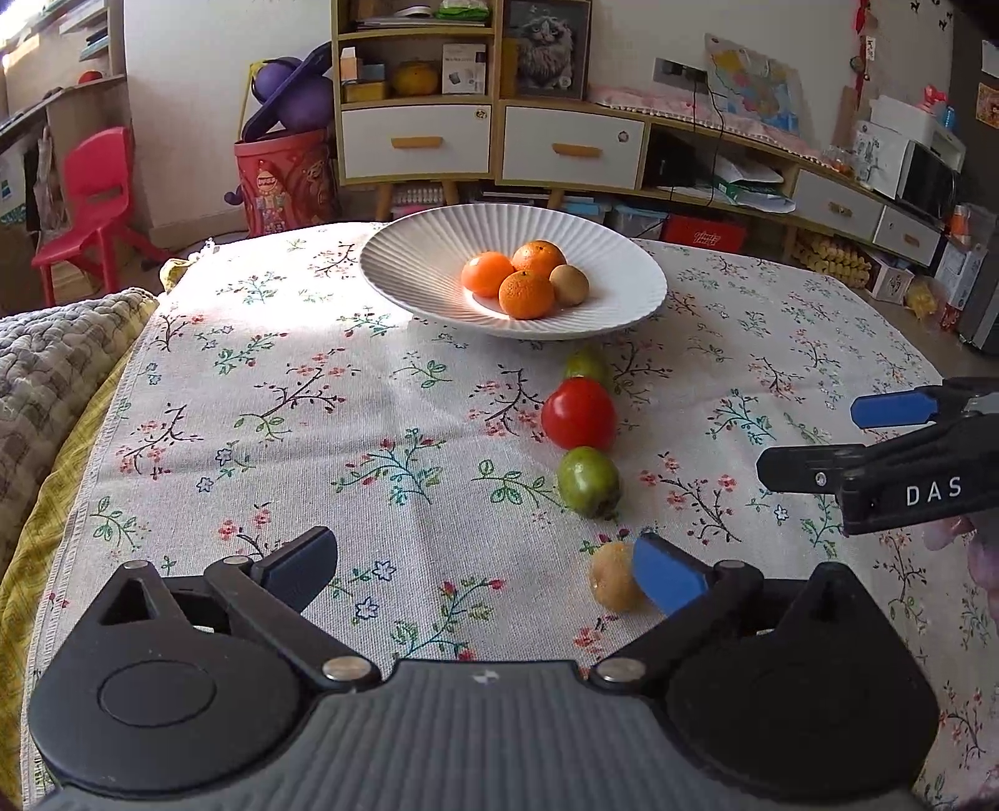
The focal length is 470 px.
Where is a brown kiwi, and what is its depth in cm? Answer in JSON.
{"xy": [570, 284], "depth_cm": 29.7}
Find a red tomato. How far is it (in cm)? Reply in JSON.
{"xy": [579, 413], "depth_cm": 21.5}
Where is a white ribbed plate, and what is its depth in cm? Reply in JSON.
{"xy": [406, 275], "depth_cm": 30.1}
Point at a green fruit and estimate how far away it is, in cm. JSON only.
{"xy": [587, 365], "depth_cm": 24.4}
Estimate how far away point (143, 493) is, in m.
0.185
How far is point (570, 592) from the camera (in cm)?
17.3
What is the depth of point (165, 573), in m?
0.158
